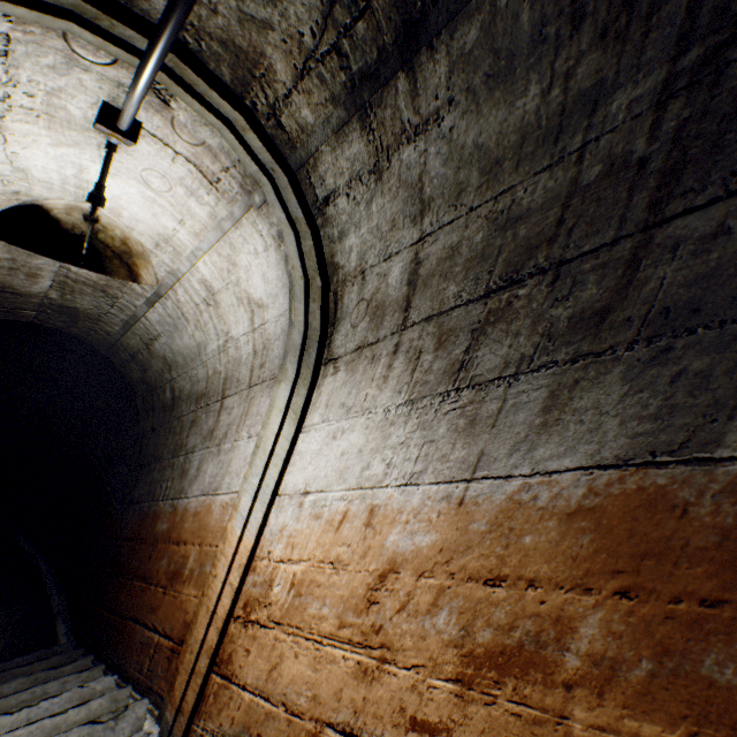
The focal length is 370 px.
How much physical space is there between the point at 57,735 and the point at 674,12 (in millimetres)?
3751

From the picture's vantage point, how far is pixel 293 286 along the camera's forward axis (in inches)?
65.4

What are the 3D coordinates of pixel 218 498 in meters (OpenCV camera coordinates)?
(-0.86, 0.74, 2.10)

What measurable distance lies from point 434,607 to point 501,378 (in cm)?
72

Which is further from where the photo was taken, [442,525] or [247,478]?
[247,478]

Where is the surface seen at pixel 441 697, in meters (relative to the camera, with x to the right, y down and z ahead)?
(0.21, 0.94, 1.06)

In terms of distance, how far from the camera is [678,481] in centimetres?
79

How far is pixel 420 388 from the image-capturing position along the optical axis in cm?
129

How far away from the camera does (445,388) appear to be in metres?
1.22

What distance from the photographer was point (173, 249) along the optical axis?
179 centimetres

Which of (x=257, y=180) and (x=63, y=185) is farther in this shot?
(x=63, y=185)

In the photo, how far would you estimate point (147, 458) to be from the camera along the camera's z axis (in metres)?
2.96

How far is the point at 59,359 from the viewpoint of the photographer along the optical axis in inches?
164

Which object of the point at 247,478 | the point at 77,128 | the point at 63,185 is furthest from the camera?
the point at 247,478

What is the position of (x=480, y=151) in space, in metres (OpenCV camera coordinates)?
(0.33, -0.64, 1.08)

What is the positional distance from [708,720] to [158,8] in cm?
199

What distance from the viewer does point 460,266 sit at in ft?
3.98

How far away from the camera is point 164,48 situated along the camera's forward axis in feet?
2.58

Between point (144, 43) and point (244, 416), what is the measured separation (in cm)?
157

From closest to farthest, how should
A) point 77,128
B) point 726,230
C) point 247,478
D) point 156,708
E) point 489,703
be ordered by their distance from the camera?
point 726,230 < point 489,703 < point 77,128 < point 247,478 < point 156,708

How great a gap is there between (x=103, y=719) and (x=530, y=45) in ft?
11.7

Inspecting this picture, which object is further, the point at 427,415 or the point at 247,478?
the point at 247,478

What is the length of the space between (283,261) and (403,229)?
2.01 feet
